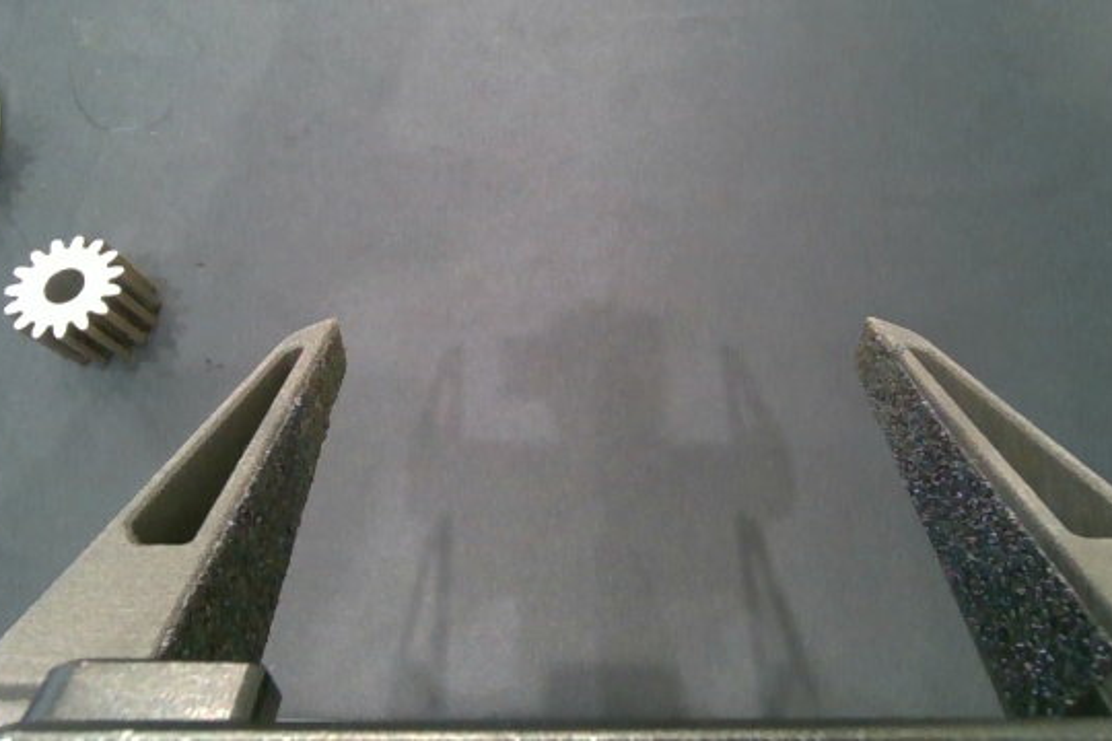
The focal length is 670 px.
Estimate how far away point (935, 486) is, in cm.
9.9
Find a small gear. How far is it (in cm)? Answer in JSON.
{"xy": [83, 305], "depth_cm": 23.4}
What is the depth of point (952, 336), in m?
0.246
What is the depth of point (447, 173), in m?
0.283
